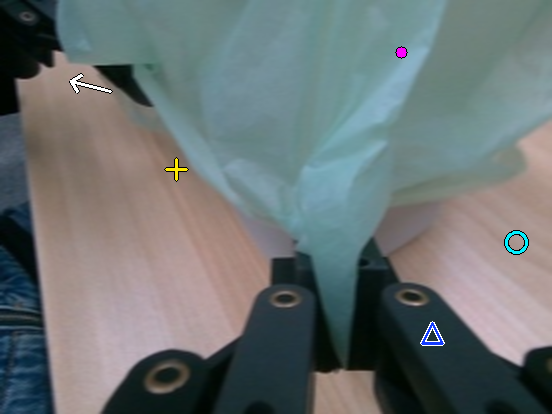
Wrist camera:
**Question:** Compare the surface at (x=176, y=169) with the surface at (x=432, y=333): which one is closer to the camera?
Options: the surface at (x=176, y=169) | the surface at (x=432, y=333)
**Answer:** the surface at (x=432, y=333)

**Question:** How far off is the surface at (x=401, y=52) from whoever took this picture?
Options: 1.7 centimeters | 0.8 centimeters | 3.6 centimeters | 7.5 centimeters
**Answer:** 7.5 centimeters

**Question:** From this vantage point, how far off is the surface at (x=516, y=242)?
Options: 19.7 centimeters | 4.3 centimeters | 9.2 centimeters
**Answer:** 19.7 centimeters

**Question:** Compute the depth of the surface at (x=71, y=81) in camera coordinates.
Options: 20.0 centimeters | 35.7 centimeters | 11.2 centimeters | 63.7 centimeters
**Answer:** 35.7 centimeters

